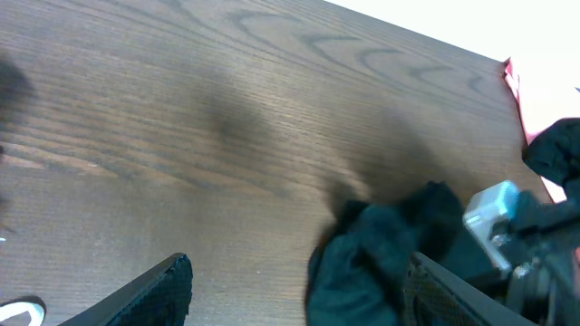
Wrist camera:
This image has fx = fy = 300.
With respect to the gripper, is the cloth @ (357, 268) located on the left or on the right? right
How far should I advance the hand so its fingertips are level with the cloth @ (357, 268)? 17.9 cm
